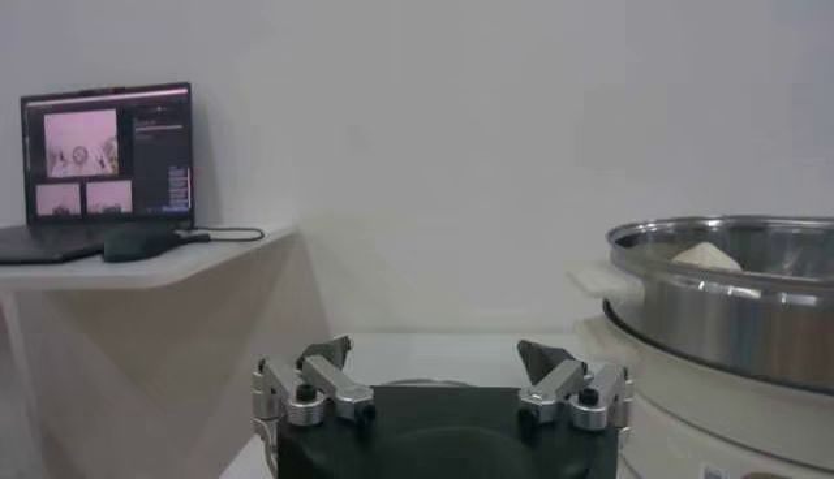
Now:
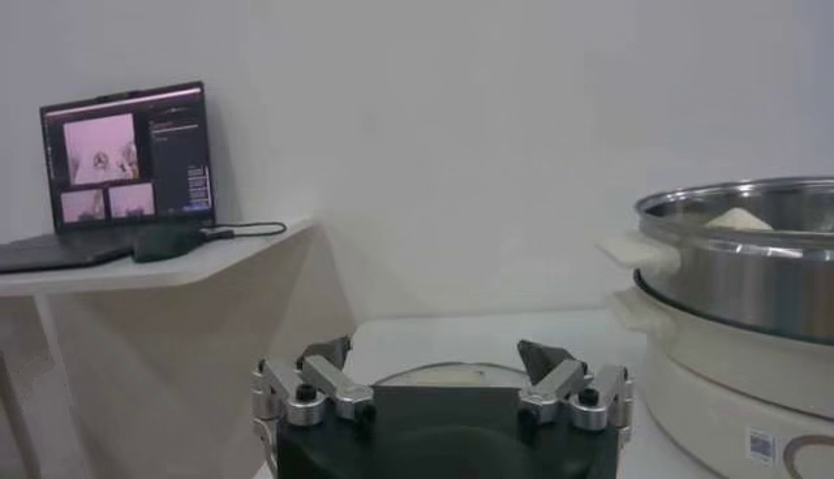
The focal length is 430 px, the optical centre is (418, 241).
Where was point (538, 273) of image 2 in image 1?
[515, 294]
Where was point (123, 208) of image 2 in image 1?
[99, 204]
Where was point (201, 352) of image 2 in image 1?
[171, 355]
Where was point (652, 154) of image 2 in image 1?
[631, 182]
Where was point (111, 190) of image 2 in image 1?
[88, 185]
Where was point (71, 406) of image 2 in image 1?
[29, 405]
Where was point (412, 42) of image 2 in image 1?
[402, 58]
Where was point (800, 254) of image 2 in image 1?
[759, 295]
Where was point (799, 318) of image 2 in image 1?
[755, 357]
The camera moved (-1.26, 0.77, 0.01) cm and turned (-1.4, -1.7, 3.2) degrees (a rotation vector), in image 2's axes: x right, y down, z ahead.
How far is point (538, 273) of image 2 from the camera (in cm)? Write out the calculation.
Same point in image 1: (515, 294)
Lens distortion: small
Without the rotation = (515, 294) rotated by (1.4, 1.7, -3.2) degrees = (531, 278)
Disparity in x = 531 - 538 = -7 px, too small to triangulate
Estimated depth ~ 73.8 cm
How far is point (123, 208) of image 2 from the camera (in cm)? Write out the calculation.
Same point in image 1: (99, 204)
Lens distortion: small
Without the rotation = (99, 204) rotated by (1.4, 1.7, -3.2) degrees = (116, 211)
Disparity in x = 116 - 123 = -7 px, too small to triangulate
Estimated depth ~ 80.8 cm
